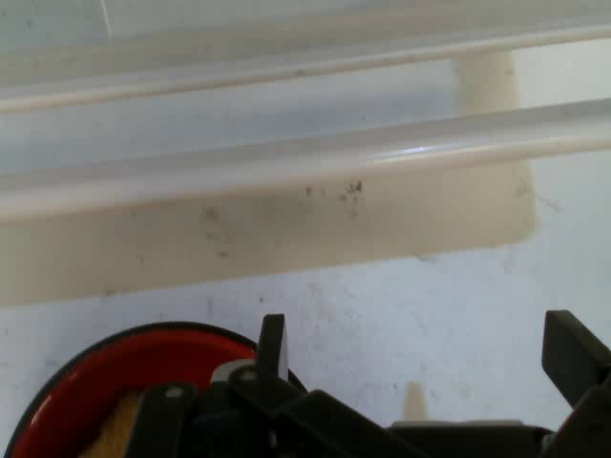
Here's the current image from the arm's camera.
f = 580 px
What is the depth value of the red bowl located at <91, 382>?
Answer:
About 11.5in.
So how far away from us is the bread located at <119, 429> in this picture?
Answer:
About 12.0in.
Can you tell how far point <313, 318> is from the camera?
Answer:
About 13.7in.
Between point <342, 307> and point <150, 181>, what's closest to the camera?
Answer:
Point <150, 181>.
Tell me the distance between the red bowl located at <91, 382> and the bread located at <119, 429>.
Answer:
About 1.3in.
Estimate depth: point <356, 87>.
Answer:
About 14.9in.
